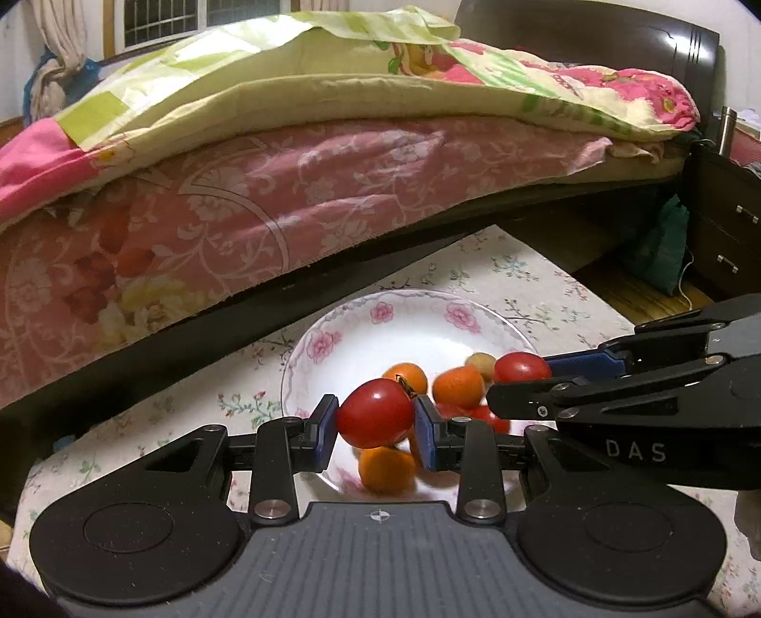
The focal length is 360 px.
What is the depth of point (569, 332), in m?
0.303
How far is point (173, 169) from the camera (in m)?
0.203
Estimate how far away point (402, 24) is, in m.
0.425
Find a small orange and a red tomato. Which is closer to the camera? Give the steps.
Small orange: pixel (410, 368), depth ≈ 23.3 cm
Red tomato: pixel (376, 417), depth ≈ 13.8 cm
Comparison: 13.8 < 23.3
Closer: red tomato
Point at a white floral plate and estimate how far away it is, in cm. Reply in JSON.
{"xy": [429, 329], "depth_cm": 28.8}
